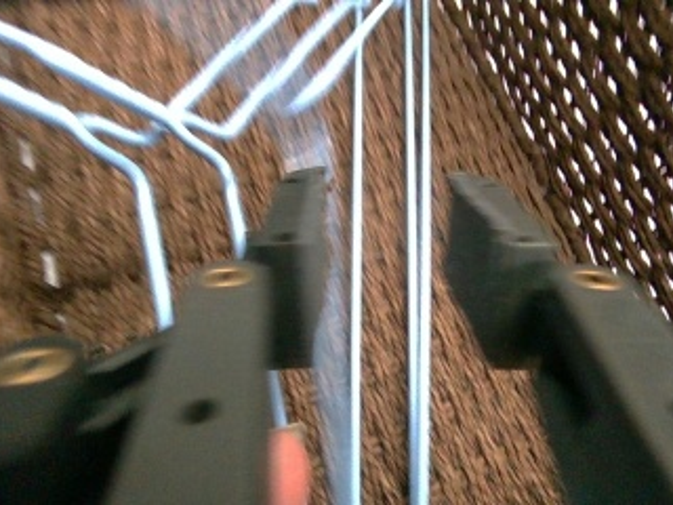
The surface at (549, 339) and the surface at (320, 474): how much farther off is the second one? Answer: Roughly 96 mm
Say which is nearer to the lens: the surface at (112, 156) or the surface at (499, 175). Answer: The surface at (112, 156)
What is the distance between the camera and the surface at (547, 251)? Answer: Roughly 81 mm
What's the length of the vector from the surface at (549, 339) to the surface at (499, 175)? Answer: Roughly 189 mm
